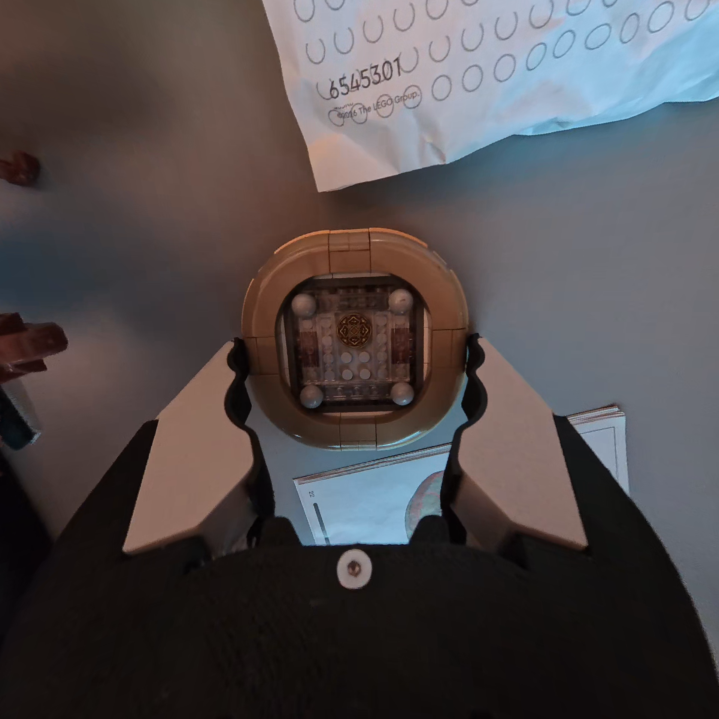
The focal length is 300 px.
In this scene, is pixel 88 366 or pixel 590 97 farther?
pixel 88 366

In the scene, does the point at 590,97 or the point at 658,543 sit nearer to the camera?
the point at 658,543

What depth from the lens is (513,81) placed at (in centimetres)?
9.2

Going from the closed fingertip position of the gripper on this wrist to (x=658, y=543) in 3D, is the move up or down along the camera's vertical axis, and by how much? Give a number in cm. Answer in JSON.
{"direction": "down", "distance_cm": 4.8}

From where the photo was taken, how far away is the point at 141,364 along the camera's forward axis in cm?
15.6

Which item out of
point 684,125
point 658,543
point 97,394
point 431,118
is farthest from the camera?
point 97,394

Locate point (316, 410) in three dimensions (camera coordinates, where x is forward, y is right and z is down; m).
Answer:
(0.135, -0.019, 0.023)

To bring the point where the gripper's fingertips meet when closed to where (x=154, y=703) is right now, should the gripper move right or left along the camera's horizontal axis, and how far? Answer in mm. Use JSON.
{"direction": "left", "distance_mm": 24}

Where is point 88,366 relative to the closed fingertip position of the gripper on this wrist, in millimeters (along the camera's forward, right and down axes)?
(3, -139, 17)

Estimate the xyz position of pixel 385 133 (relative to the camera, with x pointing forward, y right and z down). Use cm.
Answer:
(10.5, 0.9, -7.8)

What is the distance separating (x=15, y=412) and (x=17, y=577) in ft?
0.515

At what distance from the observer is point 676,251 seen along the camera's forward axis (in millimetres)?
139

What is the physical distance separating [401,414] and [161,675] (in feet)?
0.337

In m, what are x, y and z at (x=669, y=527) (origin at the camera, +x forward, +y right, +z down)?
(0.171, 0.175, 0.095)

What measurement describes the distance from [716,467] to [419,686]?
222 mm

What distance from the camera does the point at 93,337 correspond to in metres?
0.153

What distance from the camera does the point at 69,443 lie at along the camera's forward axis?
0.546 ft

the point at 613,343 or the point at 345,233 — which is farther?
the point at 613,343

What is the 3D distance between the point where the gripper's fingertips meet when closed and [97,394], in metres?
0.141

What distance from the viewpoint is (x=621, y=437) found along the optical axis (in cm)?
15.9

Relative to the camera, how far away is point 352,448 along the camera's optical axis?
0.135m

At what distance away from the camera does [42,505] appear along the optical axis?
0.575 ft

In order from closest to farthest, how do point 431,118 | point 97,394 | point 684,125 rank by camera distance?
point 431,118, point 684,125, point 97,394

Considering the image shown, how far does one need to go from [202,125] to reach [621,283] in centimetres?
20.3

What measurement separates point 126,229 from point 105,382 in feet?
0.258

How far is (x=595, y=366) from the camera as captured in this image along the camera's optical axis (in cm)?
15.2

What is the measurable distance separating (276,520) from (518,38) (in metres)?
0.140
